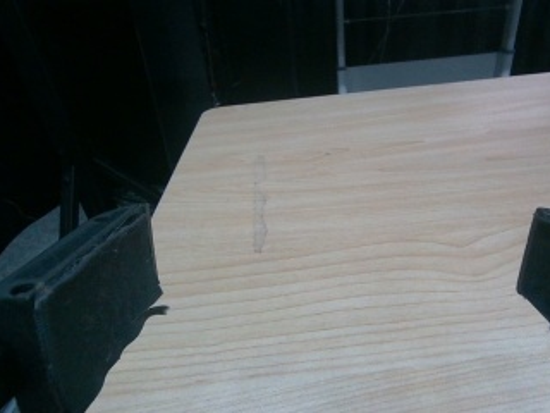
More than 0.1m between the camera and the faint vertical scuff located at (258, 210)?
yes

